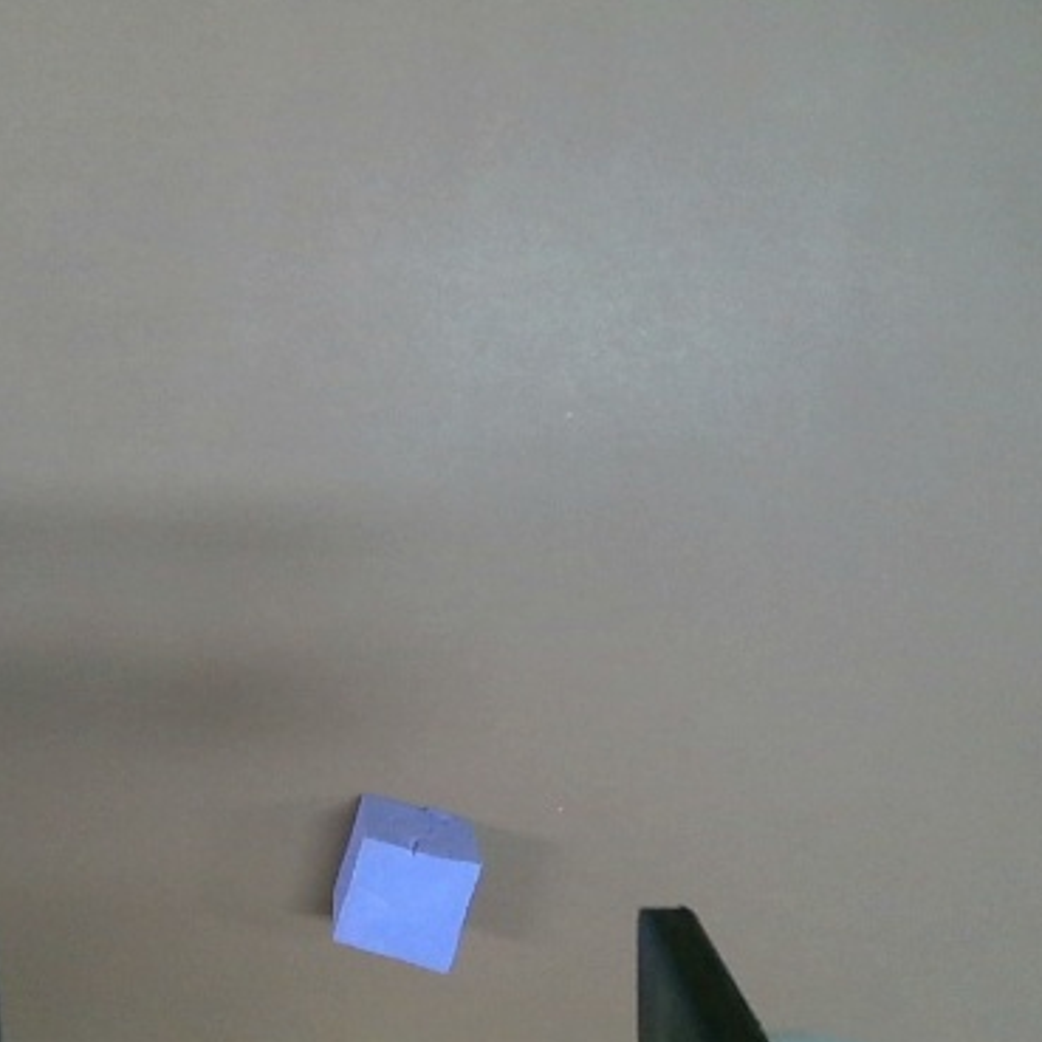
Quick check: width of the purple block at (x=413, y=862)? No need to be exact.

0.07m.

